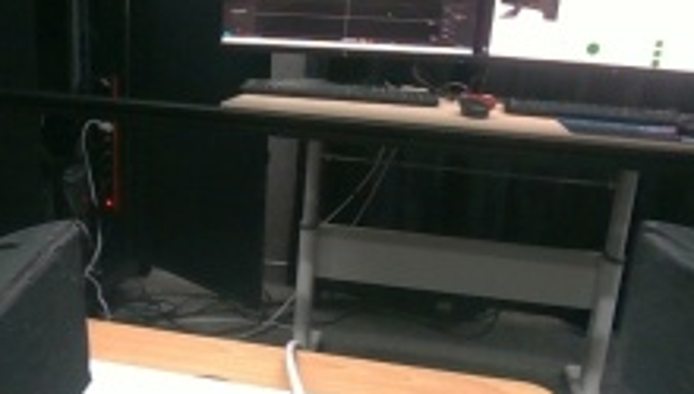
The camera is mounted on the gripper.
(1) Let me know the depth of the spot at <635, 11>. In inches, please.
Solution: 62.5
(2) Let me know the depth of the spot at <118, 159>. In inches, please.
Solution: 85.9
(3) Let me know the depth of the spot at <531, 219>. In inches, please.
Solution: 87.7
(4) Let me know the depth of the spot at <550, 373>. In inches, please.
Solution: 78.1
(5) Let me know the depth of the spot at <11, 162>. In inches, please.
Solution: 62.5
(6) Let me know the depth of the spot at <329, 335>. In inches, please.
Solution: 81.3
